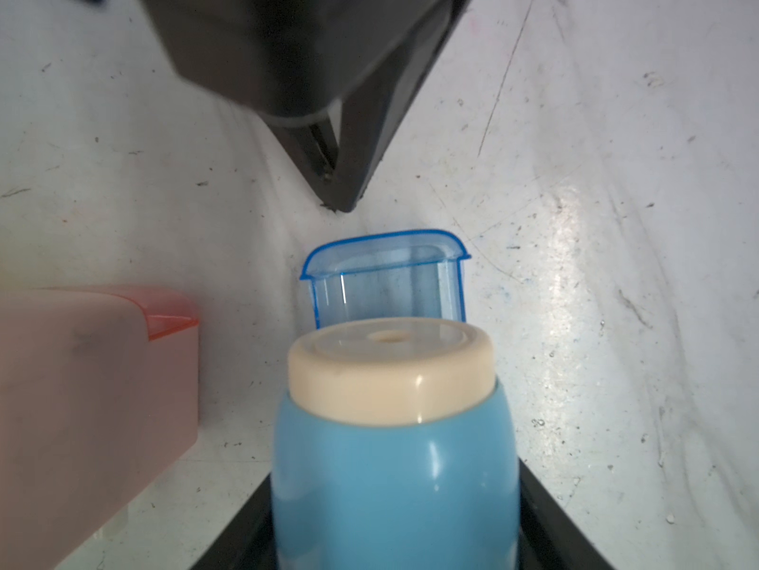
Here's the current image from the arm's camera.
[request] Determine the lateral and vertical displacement of the end effector required to align it with the pink sharpener at pixel (40, 395) in the gripper's own frame.
(A) 8.2 cm to the left / 3.1 cm down (B) 8.2 cm to the right / 3.1 cm up (C) 8.2 cm to the right / 3.1 cm down (D) 8.2 cm to the left / 3.1 cm up
[reply] (D) 8.2 cm to the left / 3.1 cm up
[request] distance from camera to the pink sharpener at pixel (40, 395)?
(A) 7.7 cm (B) 5.1 cm
[reply] (A) 7.7 cm
